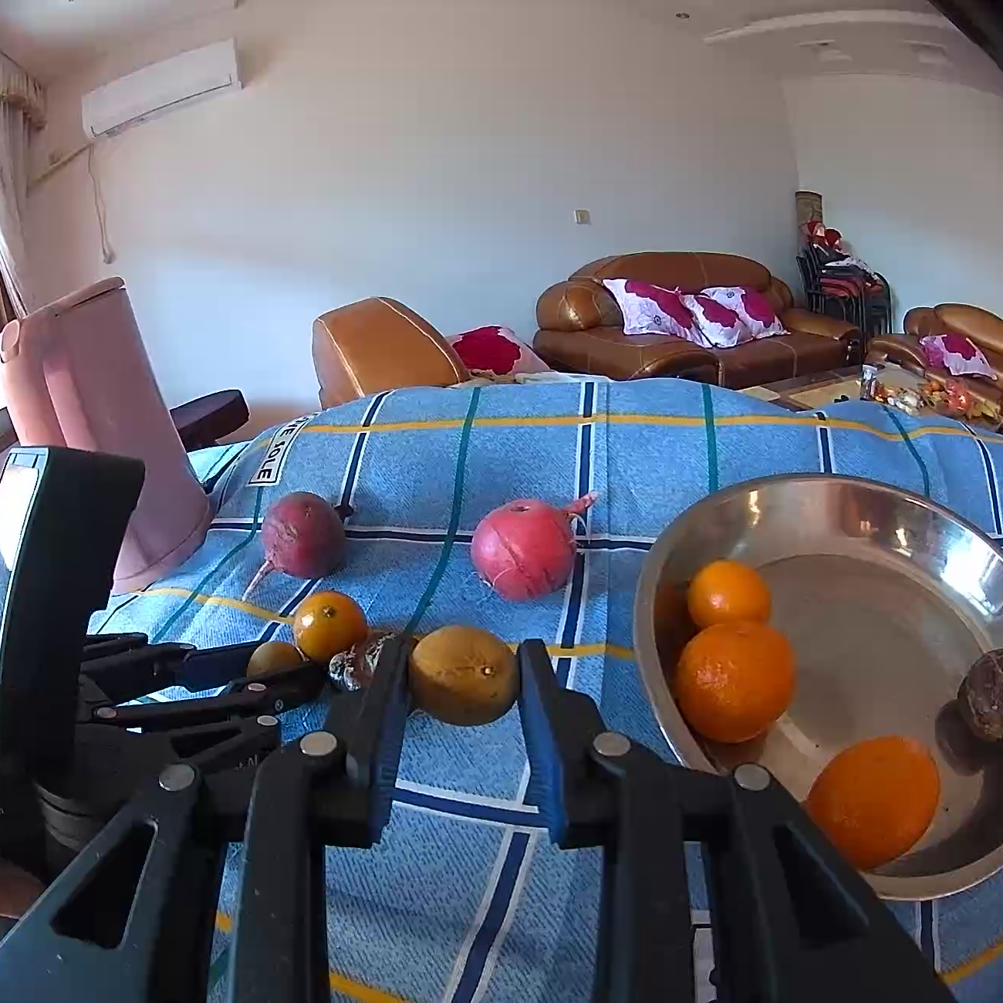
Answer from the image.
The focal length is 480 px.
Is the small matte yellow-green round fruit at (464, 673) less than 0.04 meters wide from edge to edge?
yes

Imagine sliding the steel bowl at (862, 593) to where the blue checked woven cloth at (464, 906) is: how far left/right, up/down and forward/back does it go, by the camera's axes? (in metres) Use signs: + is left and up and forward.
[+0.212, -0.085, -0.068]

Please say which way the shiny orange citrus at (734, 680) must be moved horizontally for it to be centred in this photo.
left

